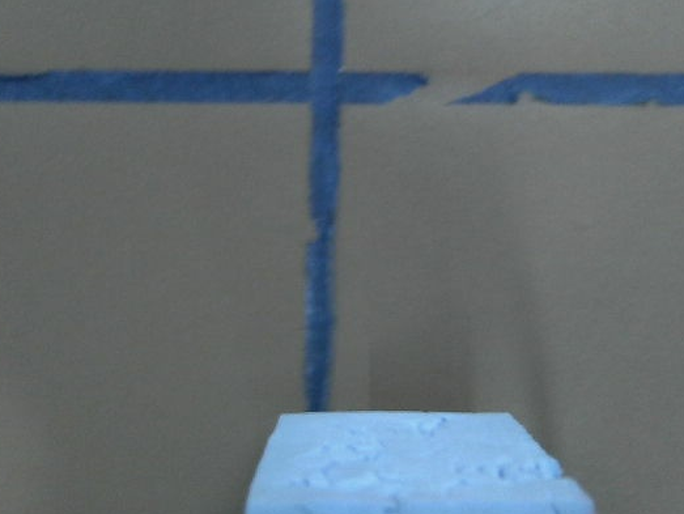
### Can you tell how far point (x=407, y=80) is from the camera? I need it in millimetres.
191 mm.

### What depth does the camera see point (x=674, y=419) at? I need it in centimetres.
Approximately 19.2 cm.

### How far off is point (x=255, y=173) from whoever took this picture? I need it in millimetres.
191 mm or so.

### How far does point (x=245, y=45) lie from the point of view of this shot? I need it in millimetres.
I'd say 191 mm.

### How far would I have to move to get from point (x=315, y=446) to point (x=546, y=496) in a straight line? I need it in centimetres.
I get 4.9 cm.

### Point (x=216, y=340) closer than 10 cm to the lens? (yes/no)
no

